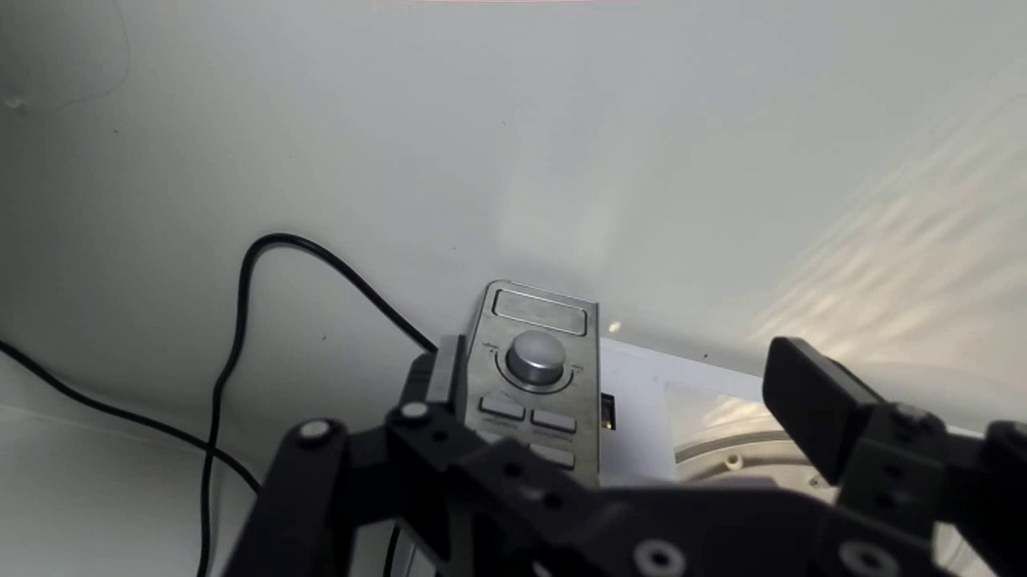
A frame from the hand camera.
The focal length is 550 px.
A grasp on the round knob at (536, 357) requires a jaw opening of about 3.1 cm.
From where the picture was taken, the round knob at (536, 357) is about 30.1 cm away.
